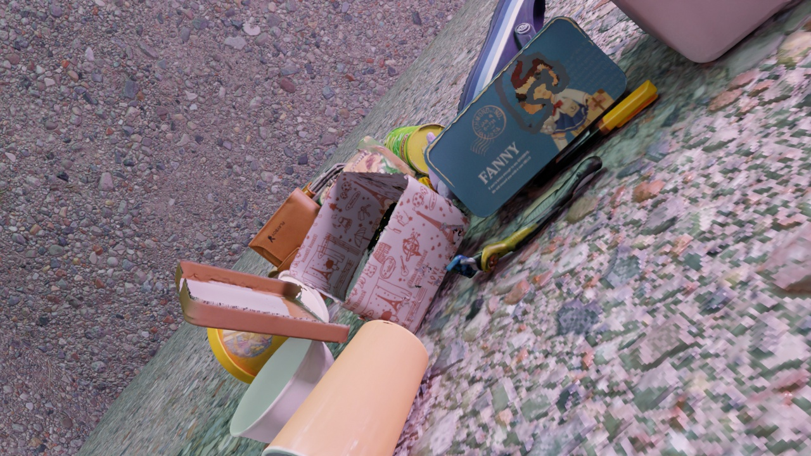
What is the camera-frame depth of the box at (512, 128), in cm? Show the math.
Opposite edges: (452, 192), (598, 47)
Physical size across the view ≈ 18.1 cm
Apparent size = √((598 − 452)² + (192 − 47)²) = 206 px
Focal length ≈ 580 px
Depth = focal length × physical size ÷ apparent size = 580 × 18.1 ÷ 206 = 51.0 cm
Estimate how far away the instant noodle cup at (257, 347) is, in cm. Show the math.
Opposite edges: (220, 364), (314, 289)
Physical size across the view ≈ 15.6 cm
Apparent size = √((314 − 220)² + (364 − 289)²) = 120 px
Depth = focal length × physical size ÷ apparent size = 580 × 15.6 ÷ 120 = 75.4 cm
